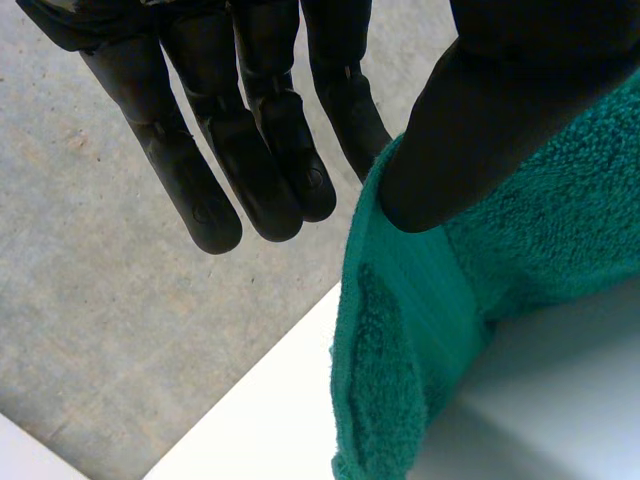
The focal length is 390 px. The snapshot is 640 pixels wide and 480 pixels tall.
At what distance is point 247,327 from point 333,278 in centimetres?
15.7

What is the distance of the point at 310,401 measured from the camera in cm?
40.7

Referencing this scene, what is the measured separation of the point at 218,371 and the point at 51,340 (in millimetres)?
233

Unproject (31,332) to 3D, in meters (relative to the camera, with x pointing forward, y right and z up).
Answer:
(0.530, -0.395, -0.122)

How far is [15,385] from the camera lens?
1.734 ft

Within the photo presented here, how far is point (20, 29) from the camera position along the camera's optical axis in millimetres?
509

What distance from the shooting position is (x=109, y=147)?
1.785 feet

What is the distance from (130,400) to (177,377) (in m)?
0.07

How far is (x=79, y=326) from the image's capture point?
0.55 meters

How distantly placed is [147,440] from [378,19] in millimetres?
753

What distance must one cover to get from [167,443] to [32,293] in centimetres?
28.9

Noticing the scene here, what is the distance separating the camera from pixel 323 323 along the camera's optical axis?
1.801ft

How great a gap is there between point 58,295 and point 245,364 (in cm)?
28.1

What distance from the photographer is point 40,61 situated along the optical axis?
0.52 m

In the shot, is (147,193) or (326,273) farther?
(326,273)

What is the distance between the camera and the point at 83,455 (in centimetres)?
55.6

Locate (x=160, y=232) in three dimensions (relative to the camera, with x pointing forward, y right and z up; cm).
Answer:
(56.8, -23.3, 1.6)

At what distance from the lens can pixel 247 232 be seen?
0.60m

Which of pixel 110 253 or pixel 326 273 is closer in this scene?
pixel 110 253

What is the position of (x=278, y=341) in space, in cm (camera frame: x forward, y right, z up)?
(62.4, -6.7, -15.6)
